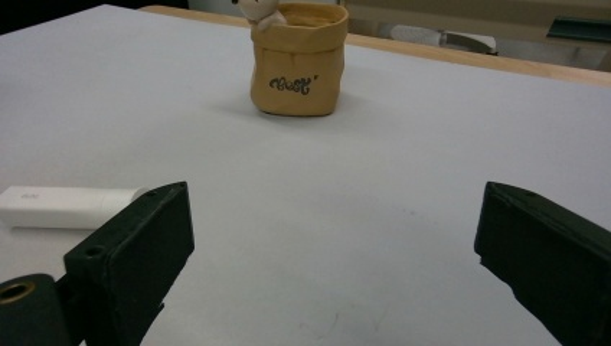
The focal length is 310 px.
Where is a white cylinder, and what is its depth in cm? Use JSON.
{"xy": [68, 208], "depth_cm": 18.0}
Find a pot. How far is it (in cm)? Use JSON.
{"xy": [297, 61], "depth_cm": 23.5}
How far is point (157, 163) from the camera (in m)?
0.23
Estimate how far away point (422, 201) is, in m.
0.20
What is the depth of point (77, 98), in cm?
31.2
